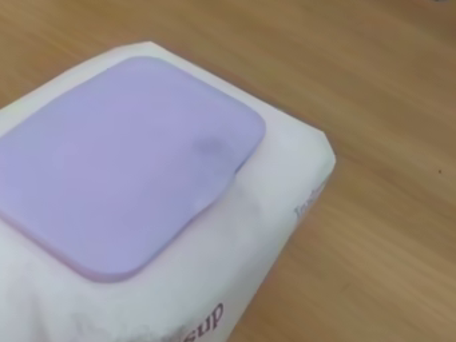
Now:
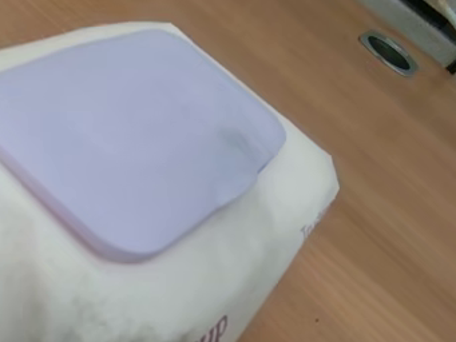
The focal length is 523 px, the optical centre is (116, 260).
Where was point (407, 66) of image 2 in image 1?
out of view
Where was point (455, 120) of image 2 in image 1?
out of view
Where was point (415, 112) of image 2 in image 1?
[452, 39]
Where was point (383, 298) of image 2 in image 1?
[418, 251]
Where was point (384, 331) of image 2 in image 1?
[421, 285]
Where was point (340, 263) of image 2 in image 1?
[369, 224]
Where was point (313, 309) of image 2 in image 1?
[342, 275]
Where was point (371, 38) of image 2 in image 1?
out of view
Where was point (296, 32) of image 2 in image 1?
out of view
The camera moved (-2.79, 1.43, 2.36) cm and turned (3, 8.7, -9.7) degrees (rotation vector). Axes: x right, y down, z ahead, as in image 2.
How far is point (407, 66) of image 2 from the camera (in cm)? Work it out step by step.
In image 1: out of view, so can't triangulate
Estimated depth ≈ 55.4 cm
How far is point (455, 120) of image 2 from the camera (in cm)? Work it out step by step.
In image 1: out of view, so can't triangulate
Estimated depth ≈ 51.4 cm
